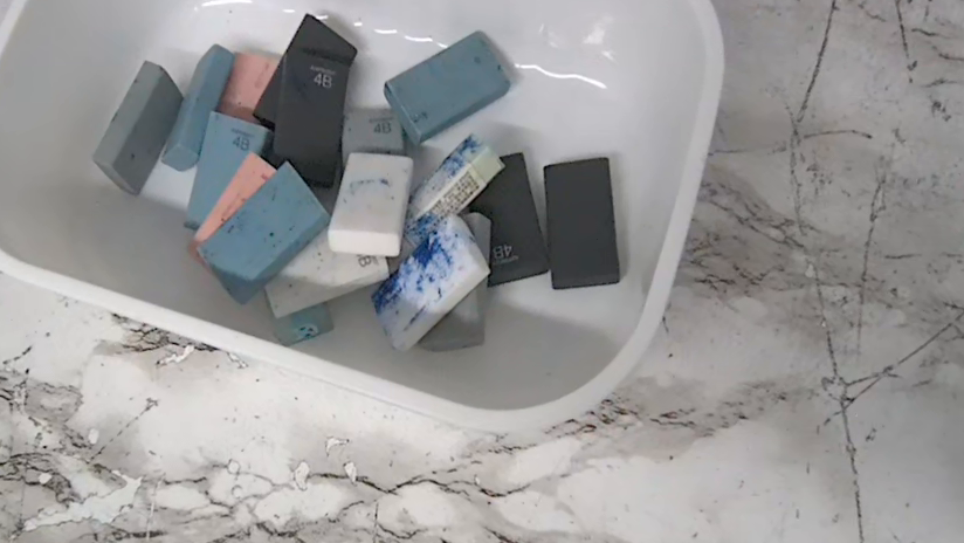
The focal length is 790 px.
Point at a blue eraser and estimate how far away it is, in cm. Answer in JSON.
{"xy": [455, 84], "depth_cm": 31.2}
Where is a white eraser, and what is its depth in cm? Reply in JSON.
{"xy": [377, 177], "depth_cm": 29.4}
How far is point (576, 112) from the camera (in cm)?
31.5
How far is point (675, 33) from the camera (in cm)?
26.4
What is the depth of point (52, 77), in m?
0.30
